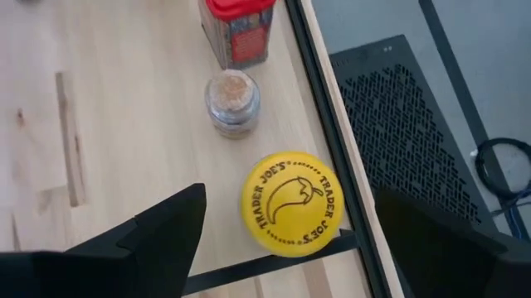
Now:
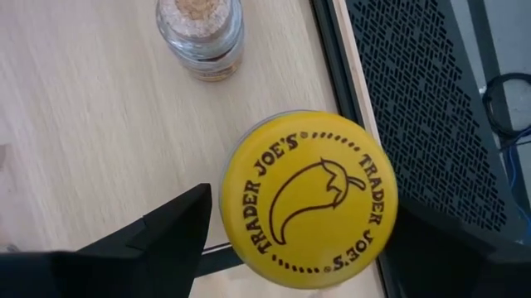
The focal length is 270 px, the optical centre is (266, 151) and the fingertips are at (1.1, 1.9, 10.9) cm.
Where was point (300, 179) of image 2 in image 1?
[285, 186]
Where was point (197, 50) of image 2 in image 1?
[229, 117]
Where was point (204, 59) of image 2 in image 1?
[232, 123]
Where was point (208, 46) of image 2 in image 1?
[236, 115]
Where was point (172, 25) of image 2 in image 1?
[215, 102]
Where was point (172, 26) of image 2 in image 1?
[215, 103]
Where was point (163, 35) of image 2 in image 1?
[207, 107]
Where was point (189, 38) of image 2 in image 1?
[225, 110]
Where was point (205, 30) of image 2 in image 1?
[236, 105]
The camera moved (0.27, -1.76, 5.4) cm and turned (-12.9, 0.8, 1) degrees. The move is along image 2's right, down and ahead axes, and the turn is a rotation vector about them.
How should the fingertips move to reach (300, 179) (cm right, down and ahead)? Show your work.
In image 1: (285, 186)
Lens distortion: small
Corrected for the turn = (285, 186) rotated by (12.9, -0.8, -1) degrees = (281, 125)
Disparity in y = 125 − 179 = -54 px
Pixels from centre = 125 − 151 = -26 px
Depth = (focal length × move down − pixels from centre × move ahead) / disparity = (270 × (-1.76) − (-26) × 5.4) / (-54) = (-475.2 − (-140.4)) / (-54) = -334.8 / (-54) = 6.2 cm
Right of the camera = (x − centre x) × depth / focal length = (300 − 266) × 6.2 / 270 = 0.8 cm
Down from the camera = (y − centre y) × depth / focal length = (179 − 151) × 6.2 / 270 = 0.6 cm
Offset = (right, down, depth) − fingertips = (0.8, 0.6, 6.2) − (1.1, 1.9, 10.9) = (-0.3, -1.3, -4.7) cm
If I closed now, would that point be between the fingertips? no
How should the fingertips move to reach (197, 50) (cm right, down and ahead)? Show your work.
In image 1: (229, 117)
Lens distortion: small
Corrected for the turn = (229, 117) rotated by (12.9, -0.8, -1) degrees = (222, 53)
Disparity in x = 222 − 197 = 25 px
Pixels from centre = 222 − 266 = -44 px
Depth = (focal length × move right − pixels from centre × move ahead) / disparity = (270 × 0.27 − (-44) × 5.4) / 25 = (72.9 − (-237.6)) / 25 = 310.5 / 25 = 12.4 cm
Right of the camera = (x − centre x) × depth / focal length = (197 − 266) × 12.4 / 270 = -3.2 cm
Down from the camera = (y − centre y) × depth / focal length = (50 − 151) × 12.4 / 270 = -4.6 cm
Offset = (right, down, depth) − fingertips = (-3.2, -4.6, 12.4) − (1.1, 1.9, 10.9) = (-4.3, -6.5, 1.5) cm
If I closed now, would that point be between the fingertips? no
